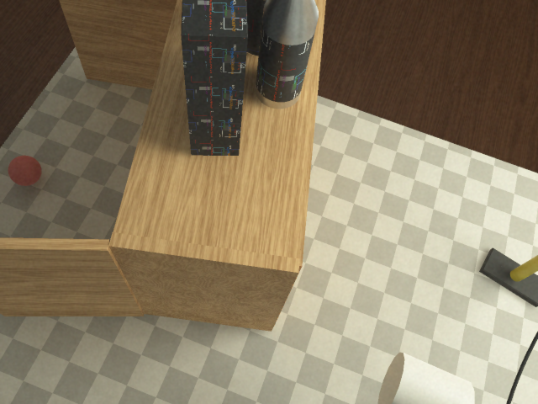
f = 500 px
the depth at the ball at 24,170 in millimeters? 915 millimetres
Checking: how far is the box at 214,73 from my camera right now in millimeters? 508 millimetres
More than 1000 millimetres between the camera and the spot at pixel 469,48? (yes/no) yes
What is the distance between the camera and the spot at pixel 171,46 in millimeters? 722 millimetres
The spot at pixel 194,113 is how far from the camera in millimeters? 565 millimetres
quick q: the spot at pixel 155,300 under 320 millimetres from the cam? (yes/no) no
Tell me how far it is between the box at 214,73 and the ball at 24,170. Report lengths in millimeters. 568 millimetres
